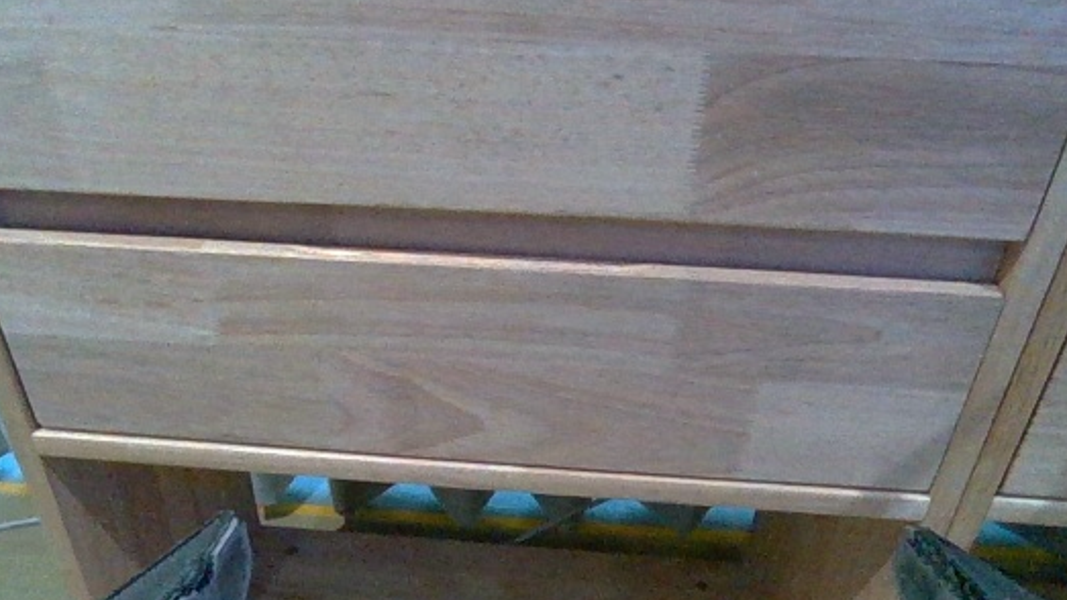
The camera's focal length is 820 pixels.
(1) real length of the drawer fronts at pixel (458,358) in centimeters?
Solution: 53.7 cm.
